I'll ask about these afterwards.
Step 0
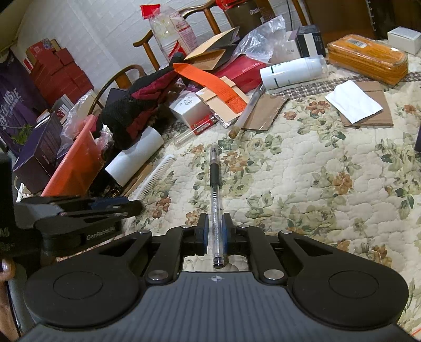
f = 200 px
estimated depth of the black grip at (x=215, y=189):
194 mm
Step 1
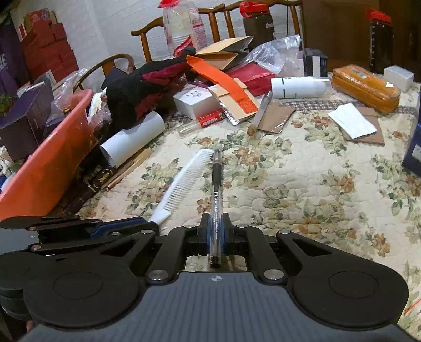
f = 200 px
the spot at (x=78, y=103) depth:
323 mm
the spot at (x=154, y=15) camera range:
974 mm
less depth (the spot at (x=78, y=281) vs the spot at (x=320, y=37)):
The spot at (x=78, y=281)
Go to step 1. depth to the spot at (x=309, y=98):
282 mm
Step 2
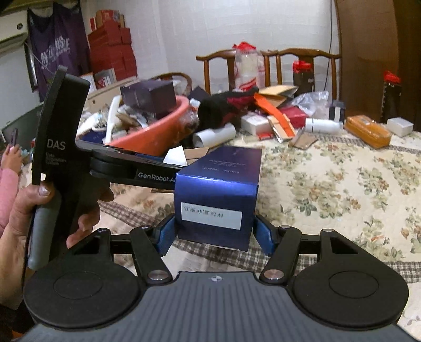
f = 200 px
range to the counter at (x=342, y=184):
287 mm
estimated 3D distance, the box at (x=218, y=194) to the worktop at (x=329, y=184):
265 mm
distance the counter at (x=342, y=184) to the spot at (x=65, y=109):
373 mm
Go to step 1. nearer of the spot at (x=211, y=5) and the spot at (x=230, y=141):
The spot at (x=230, y=141)
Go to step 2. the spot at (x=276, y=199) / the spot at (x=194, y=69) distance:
1531 mm
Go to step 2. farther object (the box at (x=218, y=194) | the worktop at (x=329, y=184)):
The worktop
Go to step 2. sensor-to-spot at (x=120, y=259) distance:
223 mm
